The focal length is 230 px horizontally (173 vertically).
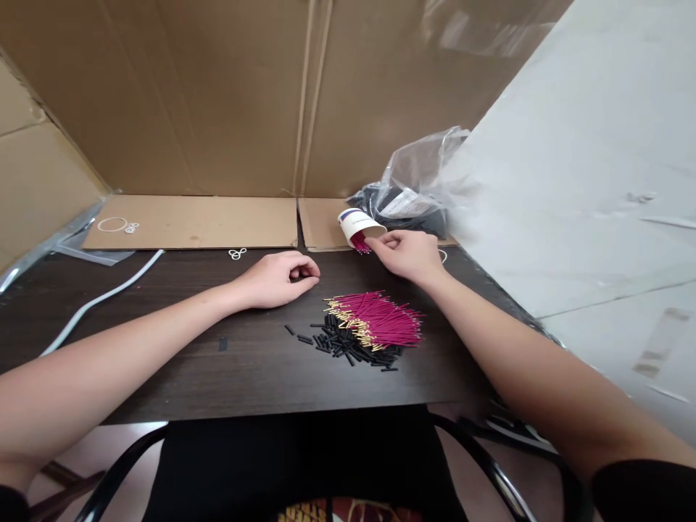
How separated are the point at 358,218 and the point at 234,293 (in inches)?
10.98

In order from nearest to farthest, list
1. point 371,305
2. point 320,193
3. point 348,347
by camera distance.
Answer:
1. point 348,347
2. point 371,305
3. point 320,193

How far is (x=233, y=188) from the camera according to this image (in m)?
0.459

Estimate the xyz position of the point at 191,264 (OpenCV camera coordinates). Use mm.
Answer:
(-262, 8, 346)

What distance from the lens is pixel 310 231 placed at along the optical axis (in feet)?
1.529

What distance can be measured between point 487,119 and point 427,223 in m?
0.234

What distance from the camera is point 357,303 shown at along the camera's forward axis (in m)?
0.364

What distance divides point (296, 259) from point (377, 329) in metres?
0.171

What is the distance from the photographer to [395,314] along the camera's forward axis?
0.358 m

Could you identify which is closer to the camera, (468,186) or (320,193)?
(468,186)

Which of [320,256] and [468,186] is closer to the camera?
[320,256]

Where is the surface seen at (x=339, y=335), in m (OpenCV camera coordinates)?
(-0.013, 0.132, 0.313)

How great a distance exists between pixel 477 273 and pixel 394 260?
0.213 meters

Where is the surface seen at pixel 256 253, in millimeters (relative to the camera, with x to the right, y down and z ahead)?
(-166, -17, 394)

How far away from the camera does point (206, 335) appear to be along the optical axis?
27.2 cm

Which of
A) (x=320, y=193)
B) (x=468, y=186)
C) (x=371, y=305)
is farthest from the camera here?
(x=320, y=193)

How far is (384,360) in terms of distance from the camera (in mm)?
304

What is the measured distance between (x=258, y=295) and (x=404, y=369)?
22.2 centimetres

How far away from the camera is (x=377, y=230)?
49.5 centimetres

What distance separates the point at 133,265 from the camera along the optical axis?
1.031ft

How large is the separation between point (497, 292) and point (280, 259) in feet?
1.331

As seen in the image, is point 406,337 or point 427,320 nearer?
point 406,337

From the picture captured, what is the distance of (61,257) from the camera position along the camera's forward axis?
0.293 metres
